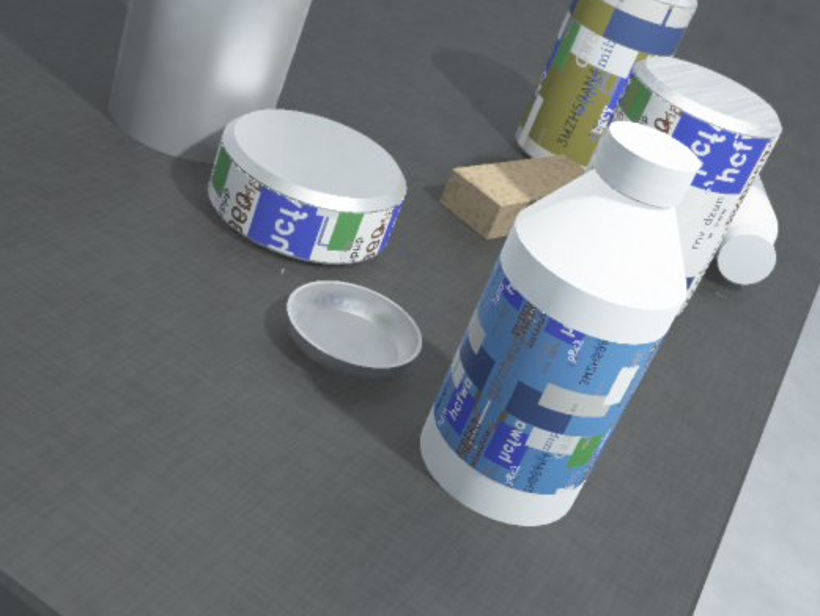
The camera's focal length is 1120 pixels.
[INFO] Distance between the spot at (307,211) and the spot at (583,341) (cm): 15.8
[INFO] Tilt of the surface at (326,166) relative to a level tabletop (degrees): 0
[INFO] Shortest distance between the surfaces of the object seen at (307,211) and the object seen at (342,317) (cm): 2.4
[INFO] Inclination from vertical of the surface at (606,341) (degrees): 1
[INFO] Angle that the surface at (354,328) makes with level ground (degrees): 0
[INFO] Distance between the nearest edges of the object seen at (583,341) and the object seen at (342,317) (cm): 1.9
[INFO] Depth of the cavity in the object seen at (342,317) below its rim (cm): 1.0
